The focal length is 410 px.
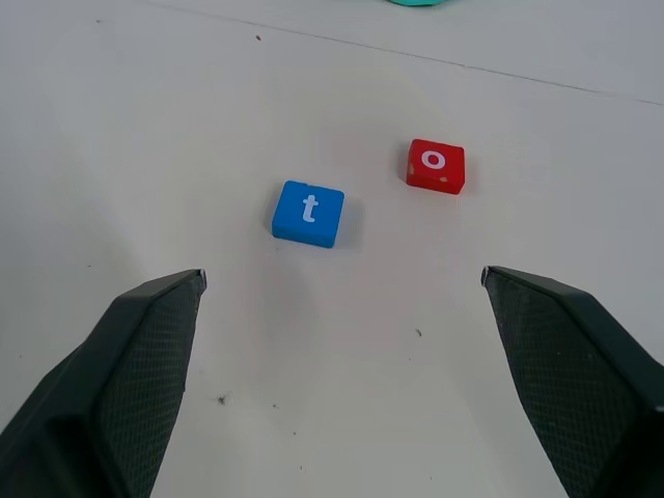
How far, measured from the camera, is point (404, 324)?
0.176m

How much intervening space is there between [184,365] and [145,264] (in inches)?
4.22

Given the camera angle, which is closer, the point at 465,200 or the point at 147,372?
the point at 147,372

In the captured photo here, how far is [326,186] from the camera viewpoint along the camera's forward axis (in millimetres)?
220

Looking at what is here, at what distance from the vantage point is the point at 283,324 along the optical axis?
173mm

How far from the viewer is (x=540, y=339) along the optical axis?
79mm

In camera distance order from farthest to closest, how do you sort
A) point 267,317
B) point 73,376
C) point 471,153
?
point 471,153
point 267,317
point 73,376

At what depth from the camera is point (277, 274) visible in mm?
187

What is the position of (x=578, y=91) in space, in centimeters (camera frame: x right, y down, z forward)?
(17.8, -11.1, 28.7)

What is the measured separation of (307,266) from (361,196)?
0.052 metres

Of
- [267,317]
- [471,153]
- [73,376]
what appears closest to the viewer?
[73,376]

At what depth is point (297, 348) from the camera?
16.7cm

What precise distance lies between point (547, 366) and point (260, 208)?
158 millimetres

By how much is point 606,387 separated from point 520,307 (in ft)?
0.088

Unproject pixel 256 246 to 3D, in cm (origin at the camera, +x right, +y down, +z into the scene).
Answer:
(-3.3, -0.1, 19.4)

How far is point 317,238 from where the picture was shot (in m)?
0.194

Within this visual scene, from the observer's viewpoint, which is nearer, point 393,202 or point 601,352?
point 601,352

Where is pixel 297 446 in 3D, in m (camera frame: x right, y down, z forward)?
(-0.010, 0.070, 0.143)

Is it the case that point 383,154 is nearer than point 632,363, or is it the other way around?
point 632,363

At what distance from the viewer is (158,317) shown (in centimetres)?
7.5

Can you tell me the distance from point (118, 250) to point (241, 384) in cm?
8.7

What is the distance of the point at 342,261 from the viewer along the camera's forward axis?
0.195 metres
